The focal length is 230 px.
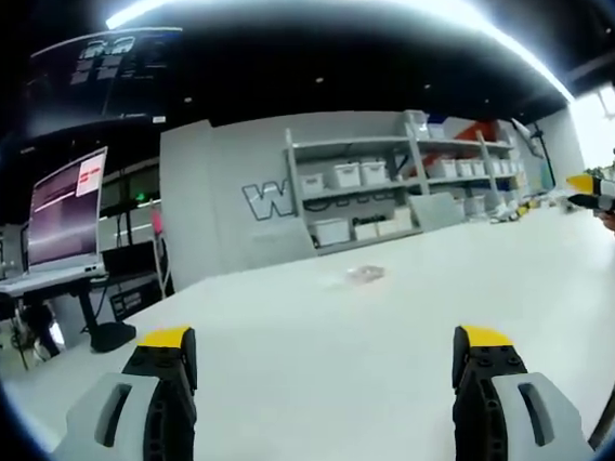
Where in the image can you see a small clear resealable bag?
(364, 276)

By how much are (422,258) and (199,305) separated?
0.664m

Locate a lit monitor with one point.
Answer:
[66, 209]

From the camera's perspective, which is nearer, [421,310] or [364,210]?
[421,310]

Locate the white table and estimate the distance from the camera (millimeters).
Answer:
(330,382), 181 millimeters

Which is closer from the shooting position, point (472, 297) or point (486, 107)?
point (472, 297)

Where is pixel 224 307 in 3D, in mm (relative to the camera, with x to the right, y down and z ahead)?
(-207, 190, 520)

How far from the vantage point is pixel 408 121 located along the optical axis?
8.628 feet

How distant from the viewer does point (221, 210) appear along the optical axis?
10.145 feet

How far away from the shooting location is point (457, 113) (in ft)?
11.002

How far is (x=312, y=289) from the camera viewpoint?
0.559 m

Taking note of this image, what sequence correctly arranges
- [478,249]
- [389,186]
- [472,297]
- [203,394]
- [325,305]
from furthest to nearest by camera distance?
1. [389,186]
2. [478,249]
3. [325,305]
4. [472,297]
5. [203,394]

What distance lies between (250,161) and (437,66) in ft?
10.145

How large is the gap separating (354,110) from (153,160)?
3.495 meters

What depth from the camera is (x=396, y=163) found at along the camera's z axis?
3224 millimetres

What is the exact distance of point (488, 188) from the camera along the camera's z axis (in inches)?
126.14

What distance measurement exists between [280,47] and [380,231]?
258.0cm

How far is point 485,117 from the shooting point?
131.92 inches

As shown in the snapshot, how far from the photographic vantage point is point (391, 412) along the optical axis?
0.121 metres

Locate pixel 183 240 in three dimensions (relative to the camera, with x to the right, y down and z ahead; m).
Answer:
(-1.731, 0.140, 2.869)
